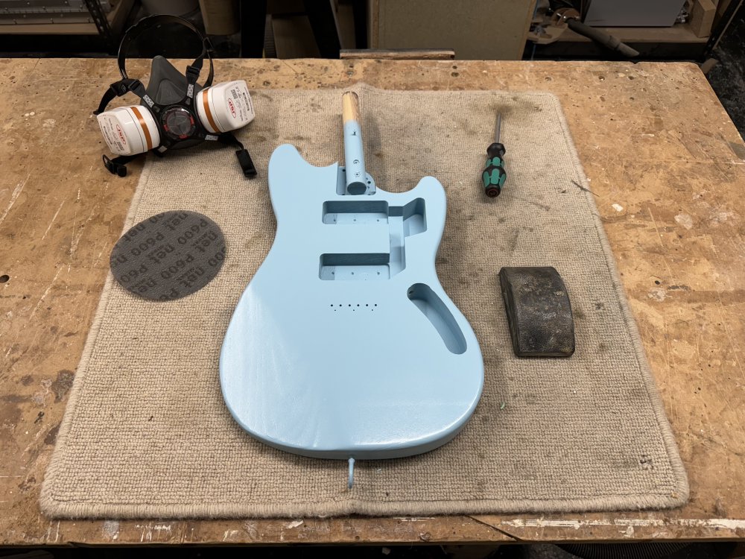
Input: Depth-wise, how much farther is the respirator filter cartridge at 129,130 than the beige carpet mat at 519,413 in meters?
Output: Approximately 0.154 m
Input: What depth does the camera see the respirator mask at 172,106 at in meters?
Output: Approximately 0.913 m
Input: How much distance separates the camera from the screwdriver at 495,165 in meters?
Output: Approximately 0.902 m
